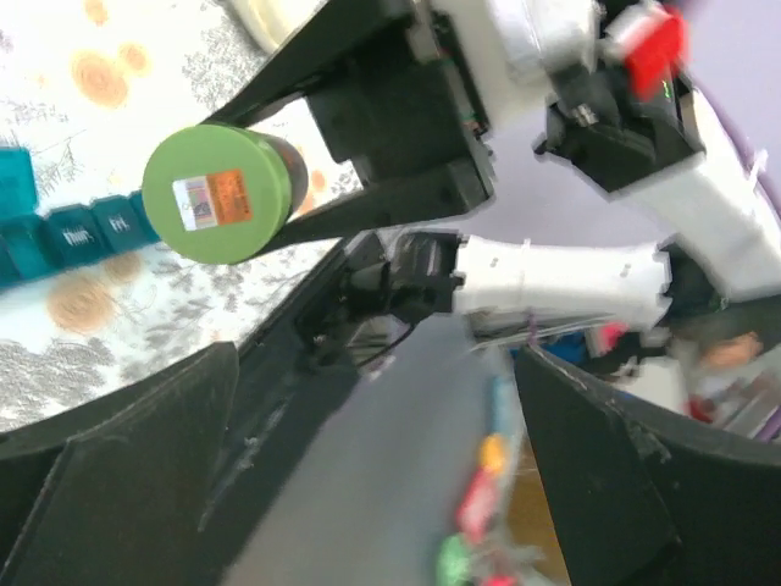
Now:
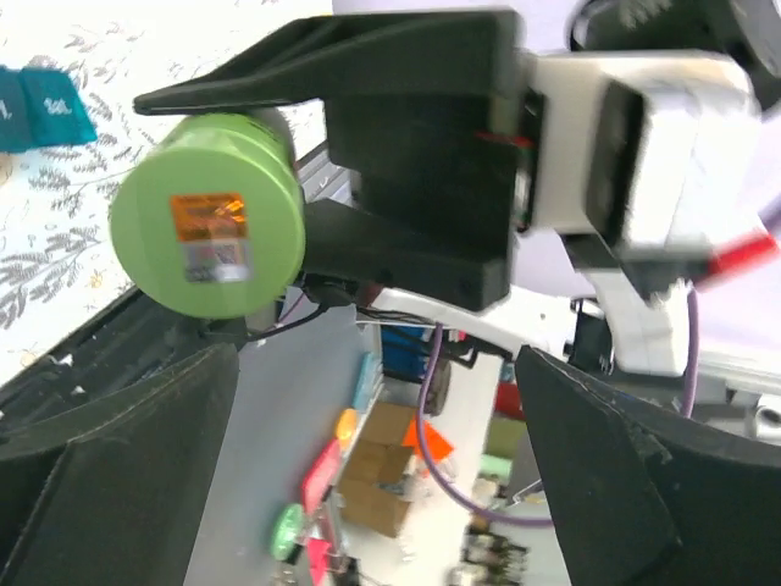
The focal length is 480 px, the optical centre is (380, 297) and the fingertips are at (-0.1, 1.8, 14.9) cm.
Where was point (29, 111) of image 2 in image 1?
[141, 221]
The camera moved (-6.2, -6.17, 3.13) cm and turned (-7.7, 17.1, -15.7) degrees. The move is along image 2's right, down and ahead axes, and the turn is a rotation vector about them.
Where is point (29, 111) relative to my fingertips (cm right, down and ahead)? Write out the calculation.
Same point in image 1: (141, 221)
Lens distortion: small
Corrected for the turn = (141, 221) rotated by (7.7, -17.1, 15.7) degrees = (-41, 24)
Shift in y = 24 - 111 = -87 px
Pixels from centre = 24 - 297 = -273 px
Depth = (focal length * move down - pixels from centre * move ahead) / shift = (480 * (-6.17) - (-273) * 3.13) / (-87) = (-2961.6 - (-854.49)) / (-87) = -2107.11 / (-87) = 24.2 cm
Right of the camera: about -18.0 cm
Down from the camera: about -9.5 cm
Offset = (right, down, depth) - fingertips = (-18.0, -9.5, 24.2) - (-0.1, 1.8, 14.9) = (-17.9, -11.3, 9.3) cm
Would the fingertips close on that exact spot? no
